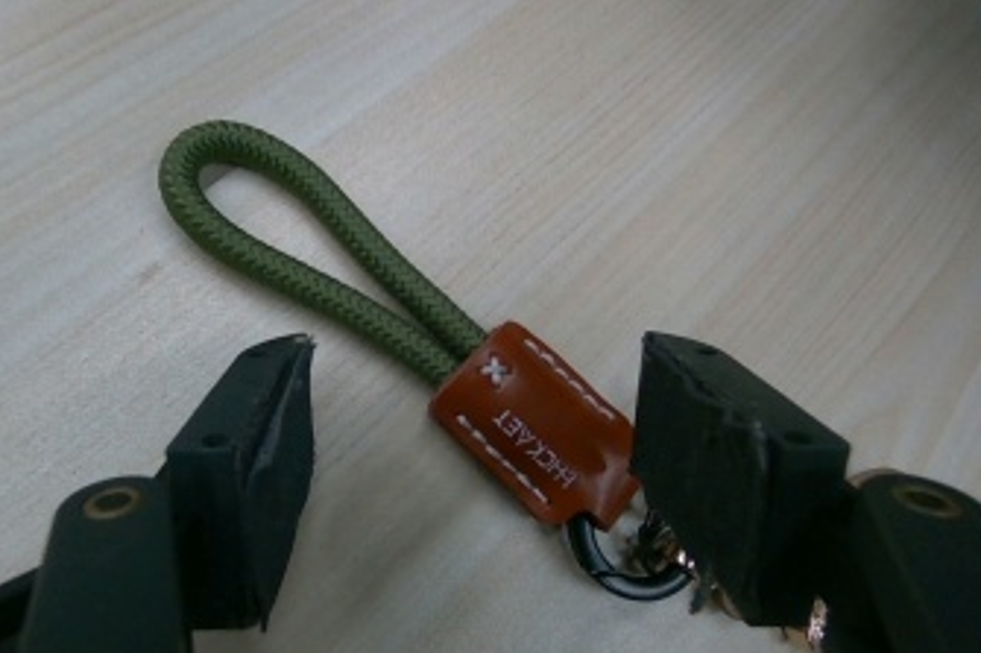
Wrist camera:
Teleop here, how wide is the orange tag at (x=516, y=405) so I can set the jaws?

0.9 in

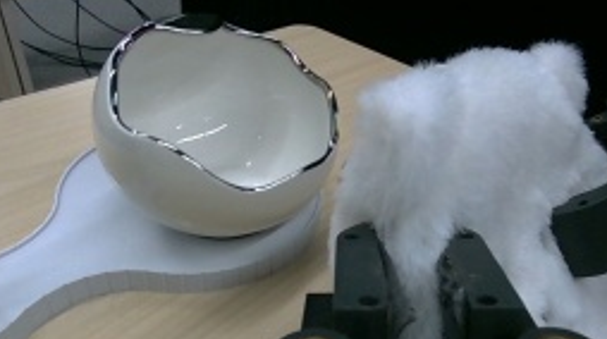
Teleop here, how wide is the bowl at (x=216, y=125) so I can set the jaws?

4.8 in

